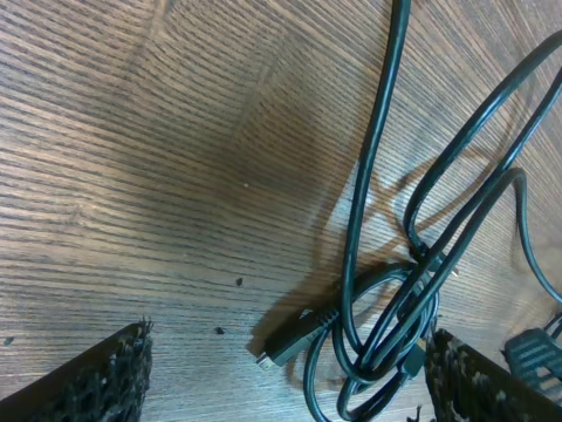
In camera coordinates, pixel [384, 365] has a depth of 209 millimetres.
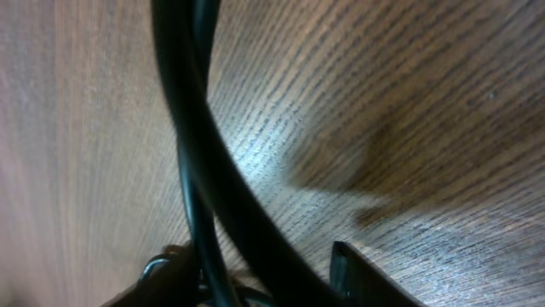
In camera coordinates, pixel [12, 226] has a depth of 381 millimetres.
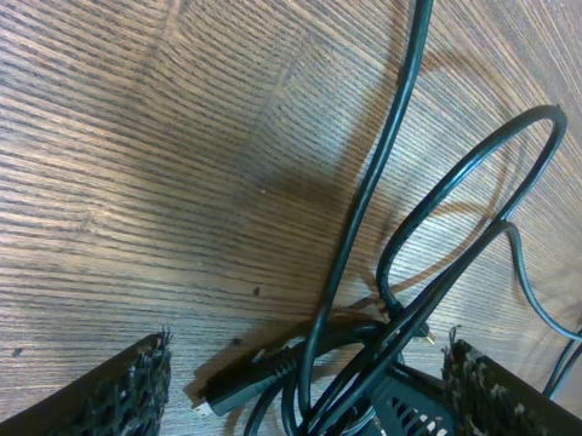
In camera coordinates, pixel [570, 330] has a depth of 425 millimetres.
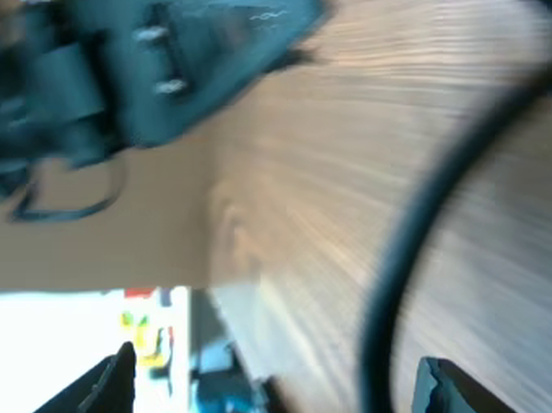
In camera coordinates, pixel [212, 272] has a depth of 967 millimetres.
